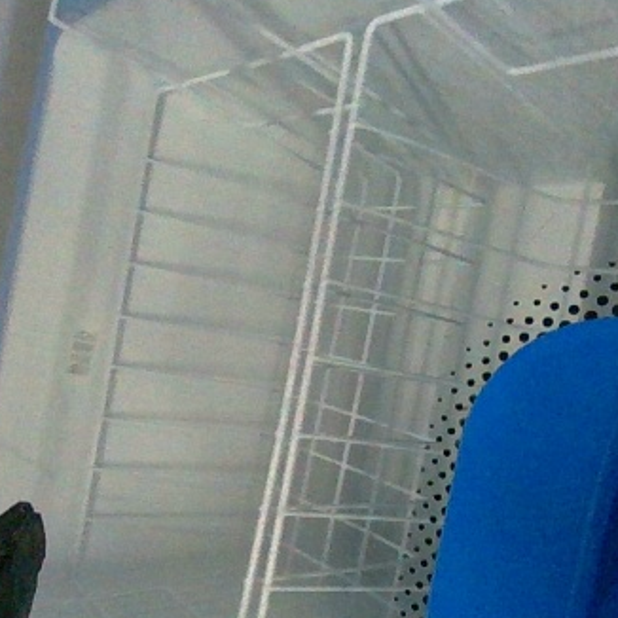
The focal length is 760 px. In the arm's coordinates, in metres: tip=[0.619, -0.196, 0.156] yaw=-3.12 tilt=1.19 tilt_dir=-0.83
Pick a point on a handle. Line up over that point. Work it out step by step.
Handle: at (558, 554)
Going straight down, the gripper lands at: (501, 544)
Gap right in the picture ≈ 0.010 m
Gap up in the picture ≈ -0.002 m
Picture right, in the arm's axes = (cos(yaw), sin(yaw)) = (cos(-3.12), sin(-3.12)) = (-1.000, -0.022)
Picture up, in the arm's axes = (-sin(yaw), cos(yaw)) = (0.022, -1.000)
Move = gap right * picture right + gap up * picture up = 0.010 * (-1.000, -0.022) + (-0.002) * (0.022, -1.000) = (-0.010, 0.002) m
Goal = tip + move = (0.619, -0.196) + (-0.010, 0.002) = (0.609, -0.194) m
Distance to move = sqrt((-0.010)^2 + 0.002^2) = 0.010 m
Lined up before moving (within 0.02 m)? 0.010 < 0.02, so yes
